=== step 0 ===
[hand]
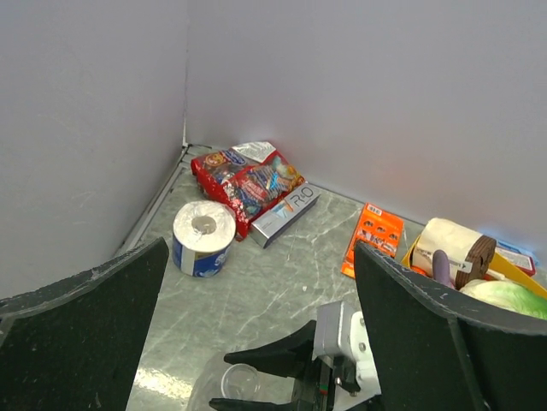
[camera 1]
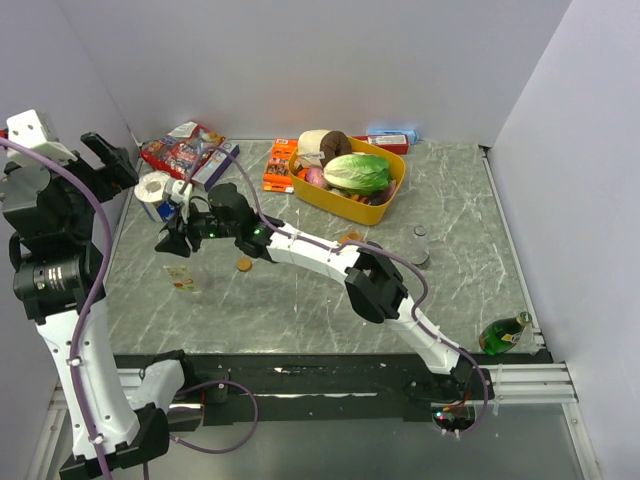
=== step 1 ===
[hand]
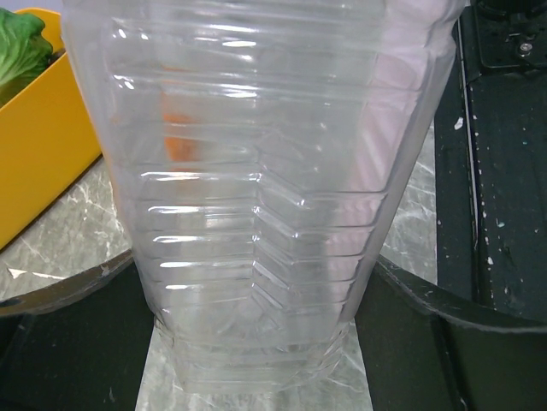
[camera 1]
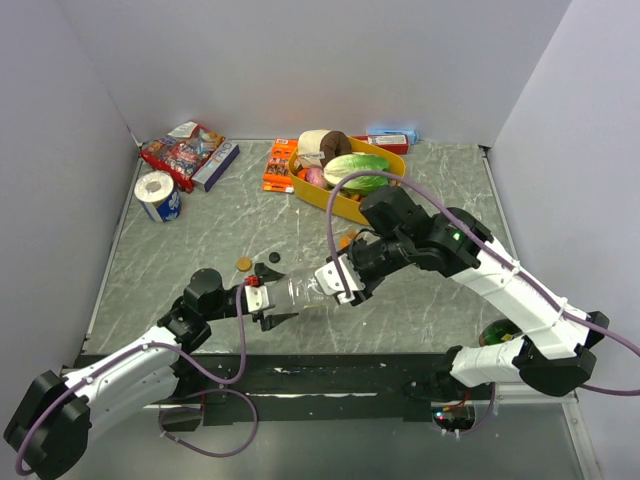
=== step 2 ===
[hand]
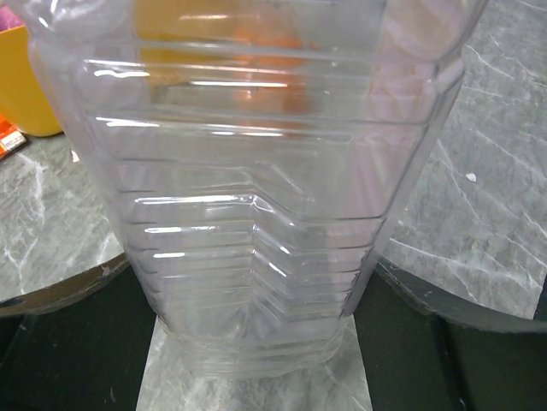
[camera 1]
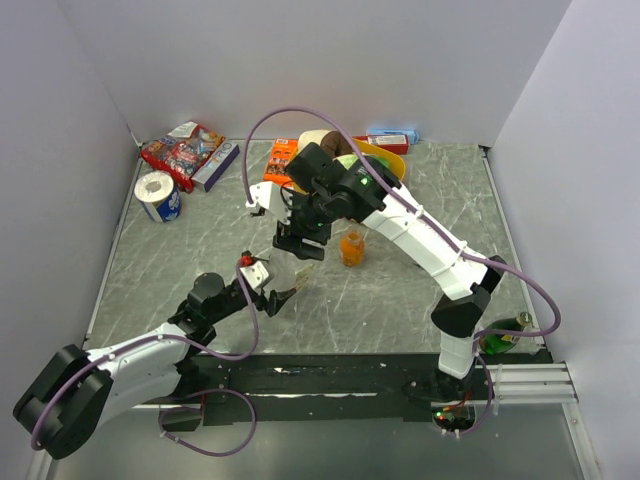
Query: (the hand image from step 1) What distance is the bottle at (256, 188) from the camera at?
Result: 84 mm, roughly.
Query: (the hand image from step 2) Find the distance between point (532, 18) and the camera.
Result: About 404 mm from the camera.
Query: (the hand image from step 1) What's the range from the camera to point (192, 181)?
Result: That's 82 mm.
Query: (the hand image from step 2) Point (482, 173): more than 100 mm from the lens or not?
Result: Yes
